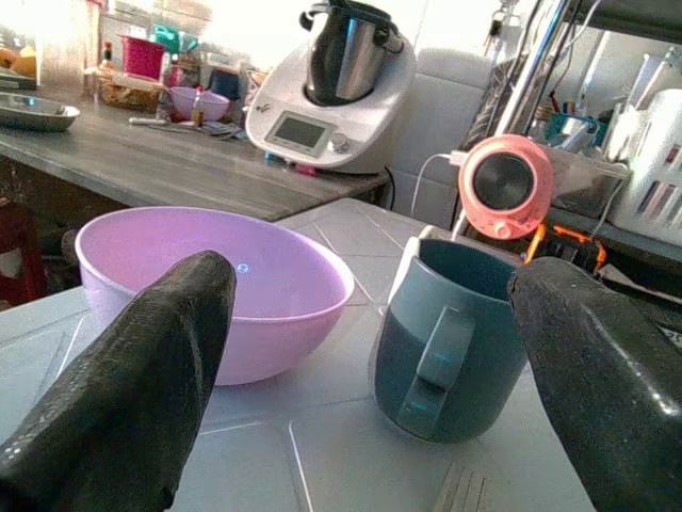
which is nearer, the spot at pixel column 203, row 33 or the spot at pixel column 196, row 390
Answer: The spot at pixel column 196, row 390.
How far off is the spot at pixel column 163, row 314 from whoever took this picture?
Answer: 6.8 cm.
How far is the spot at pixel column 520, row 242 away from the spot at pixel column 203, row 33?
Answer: 104.3 cm.
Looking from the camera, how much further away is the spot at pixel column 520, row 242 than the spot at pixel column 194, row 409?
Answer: 60.3 cm.
